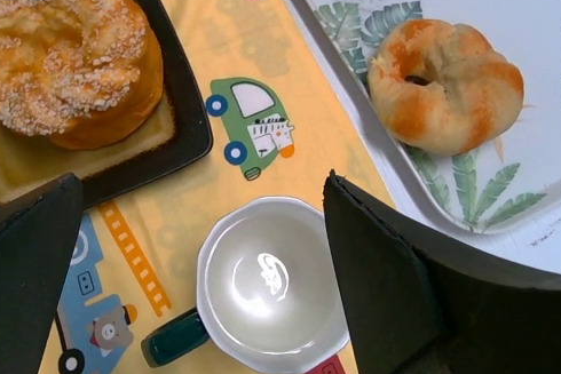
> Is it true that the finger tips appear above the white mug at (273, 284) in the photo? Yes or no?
yes
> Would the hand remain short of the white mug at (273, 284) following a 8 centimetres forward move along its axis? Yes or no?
no
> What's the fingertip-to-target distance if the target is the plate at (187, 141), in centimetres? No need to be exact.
18 centimetres
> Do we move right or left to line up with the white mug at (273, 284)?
right
